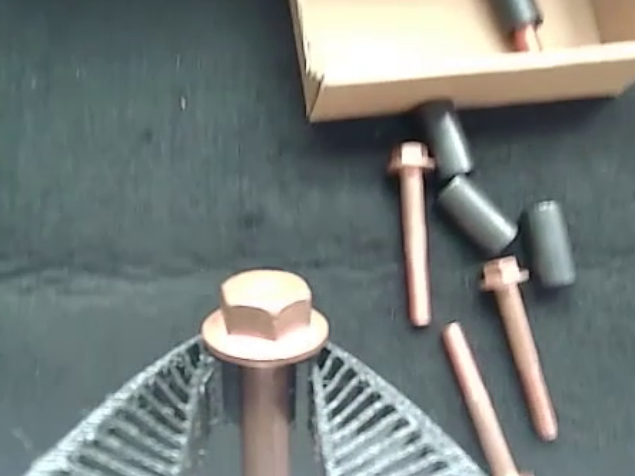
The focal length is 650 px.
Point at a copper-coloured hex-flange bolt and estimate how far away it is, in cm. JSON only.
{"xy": [502, 273], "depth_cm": 26.7}
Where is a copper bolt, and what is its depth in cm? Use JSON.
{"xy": [409, 162], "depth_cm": 26.9}
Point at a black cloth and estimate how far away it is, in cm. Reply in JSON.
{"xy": [95, 147], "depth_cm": 25.9}
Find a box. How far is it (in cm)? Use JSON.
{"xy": [396, 30], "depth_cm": 29.5}
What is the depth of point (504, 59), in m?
0.260
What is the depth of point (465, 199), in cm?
27.3
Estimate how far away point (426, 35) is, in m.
0.297
